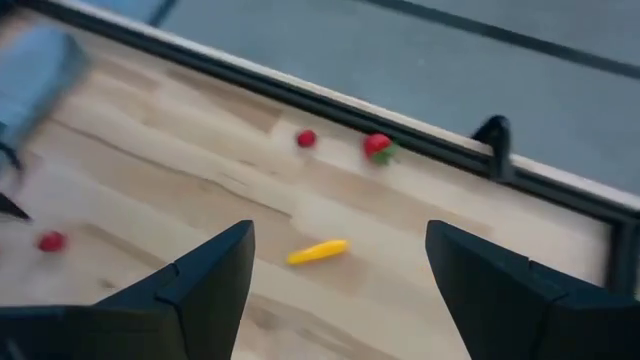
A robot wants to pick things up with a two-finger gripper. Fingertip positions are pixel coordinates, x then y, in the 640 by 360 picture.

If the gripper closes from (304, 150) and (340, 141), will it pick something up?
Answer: No

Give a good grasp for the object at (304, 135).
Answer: [[288, 144], [324, 138]]

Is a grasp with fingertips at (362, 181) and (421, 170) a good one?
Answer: No

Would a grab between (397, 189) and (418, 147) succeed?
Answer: No

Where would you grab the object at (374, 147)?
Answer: [[365, 172], [387, 132]]

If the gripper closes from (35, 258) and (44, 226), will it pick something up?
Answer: No

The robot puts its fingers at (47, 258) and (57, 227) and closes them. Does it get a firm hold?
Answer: Yes

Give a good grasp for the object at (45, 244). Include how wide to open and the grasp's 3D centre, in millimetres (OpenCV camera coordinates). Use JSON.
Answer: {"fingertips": [[35, 257], [76, 226]], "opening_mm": 52, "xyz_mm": [-296, 70, 366]}

